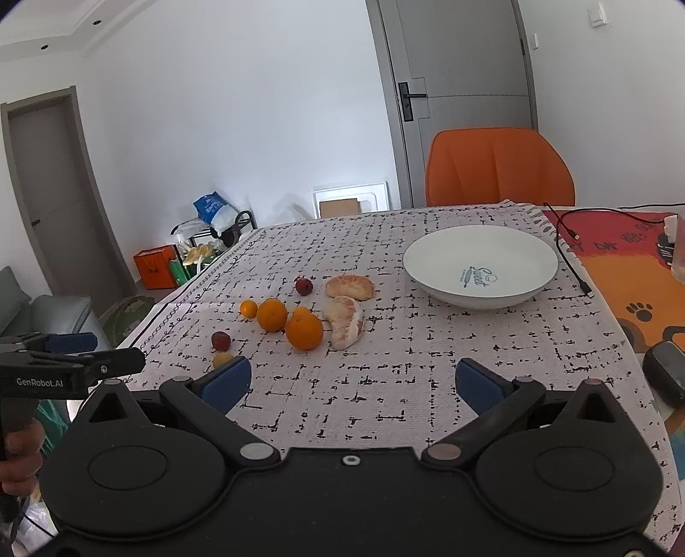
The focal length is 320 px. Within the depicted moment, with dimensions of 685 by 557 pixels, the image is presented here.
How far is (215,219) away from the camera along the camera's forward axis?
1.962 meters

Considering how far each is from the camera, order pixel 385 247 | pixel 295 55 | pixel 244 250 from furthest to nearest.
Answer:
1. pixel 295 55
2. pixel 244 250
3. pixel 385 247

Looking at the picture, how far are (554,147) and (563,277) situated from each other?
144.1 centimetres

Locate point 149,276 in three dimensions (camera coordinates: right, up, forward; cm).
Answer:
(-178.0, 5.8, 241.5)

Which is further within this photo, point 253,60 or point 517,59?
point 253,60

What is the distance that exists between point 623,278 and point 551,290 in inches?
5.76

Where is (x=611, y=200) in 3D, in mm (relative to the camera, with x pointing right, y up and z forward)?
(1004, 318, 900)

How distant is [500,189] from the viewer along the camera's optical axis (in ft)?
2.901

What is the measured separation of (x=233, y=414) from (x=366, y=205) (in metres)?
1.796

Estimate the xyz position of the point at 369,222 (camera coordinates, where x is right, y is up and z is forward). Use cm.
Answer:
(3.7, 12.9, 67.4)

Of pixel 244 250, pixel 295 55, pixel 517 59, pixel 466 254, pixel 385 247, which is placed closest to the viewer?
pixel 466 254

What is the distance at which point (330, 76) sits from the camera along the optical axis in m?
1.607

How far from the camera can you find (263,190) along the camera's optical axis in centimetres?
206.6

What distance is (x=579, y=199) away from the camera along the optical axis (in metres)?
1.180

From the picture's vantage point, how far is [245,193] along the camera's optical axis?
6.880ft

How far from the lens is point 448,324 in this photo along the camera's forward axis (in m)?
0.343

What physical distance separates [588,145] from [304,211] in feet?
5.644

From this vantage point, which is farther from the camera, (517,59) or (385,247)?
(517,59)

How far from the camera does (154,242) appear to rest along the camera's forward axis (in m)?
2.427

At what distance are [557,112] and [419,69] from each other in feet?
2.625

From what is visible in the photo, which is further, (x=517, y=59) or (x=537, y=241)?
(x=517, y=59)

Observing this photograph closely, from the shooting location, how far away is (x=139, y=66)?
5.375 feet

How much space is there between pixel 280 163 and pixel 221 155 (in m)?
0.454
